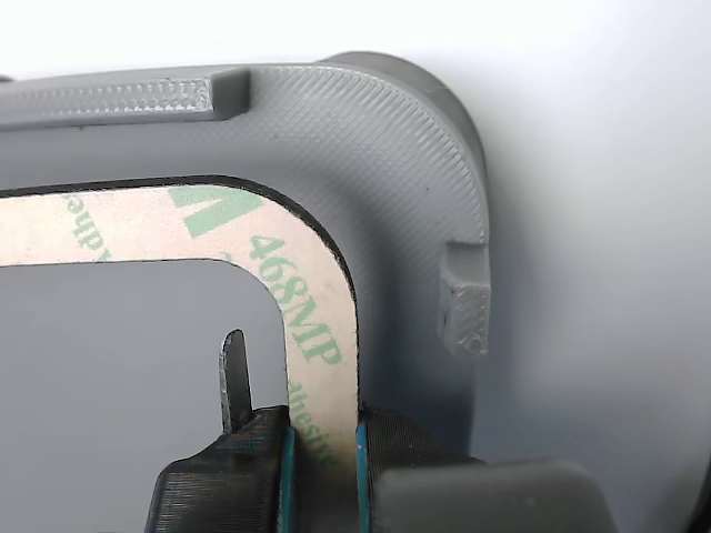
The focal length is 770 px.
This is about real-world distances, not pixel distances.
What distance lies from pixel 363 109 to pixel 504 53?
61mm

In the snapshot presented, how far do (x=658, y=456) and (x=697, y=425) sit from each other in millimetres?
15

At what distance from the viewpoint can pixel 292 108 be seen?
133 millimetres

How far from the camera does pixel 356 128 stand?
0.133 metres

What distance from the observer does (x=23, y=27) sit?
0.612ft

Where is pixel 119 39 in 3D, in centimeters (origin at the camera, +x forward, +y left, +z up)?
(18.5, 6.7, 6.6)

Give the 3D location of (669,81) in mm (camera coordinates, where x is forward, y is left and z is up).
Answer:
(171, -75, 51)

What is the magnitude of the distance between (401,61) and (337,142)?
0.051 metres

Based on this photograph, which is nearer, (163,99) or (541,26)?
(163,99)

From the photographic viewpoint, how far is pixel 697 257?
0.612 ft

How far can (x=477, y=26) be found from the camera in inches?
6.83

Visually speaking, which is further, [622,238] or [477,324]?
[622,238]

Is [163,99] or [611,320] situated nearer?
[163,99]

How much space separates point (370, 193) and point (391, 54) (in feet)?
0.187

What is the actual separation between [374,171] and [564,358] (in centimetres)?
9.2

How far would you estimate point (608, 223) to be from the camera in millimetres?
187

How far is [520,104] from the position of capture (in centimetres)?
17.9

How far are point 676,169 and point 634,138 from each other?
14mm

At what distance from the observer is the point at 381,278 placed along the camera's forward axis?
143mm

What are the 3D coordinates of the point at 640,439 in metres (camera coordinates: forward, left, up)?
(0.207, -0.080, -0.045)

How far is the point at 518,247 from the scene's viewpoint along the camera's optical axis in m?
0.192
